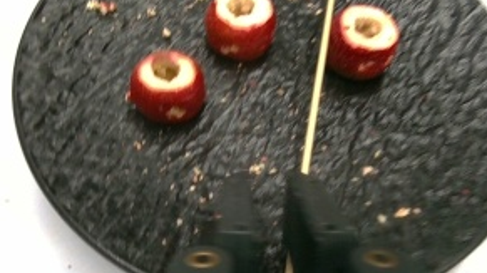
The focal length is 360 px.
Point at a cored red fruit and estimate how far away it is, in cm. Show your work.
Location: (241, 19)
Opposite edges: (206, 23), (275, 23)
Apparent span = 275 − 206 = 69 px
Real span ≈ 2.9 cm
Distance from the camera = focal length × real span ÷ apparent span = 360 × 2.9 ÷ 69 = 15.1 cm
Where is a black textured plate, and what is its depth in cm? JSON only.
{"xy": [422, 148], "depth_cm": 14.6}
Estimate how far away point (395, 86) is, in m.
0.16
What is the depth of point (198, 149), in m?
0.14
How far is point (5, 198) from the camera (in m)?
0.14
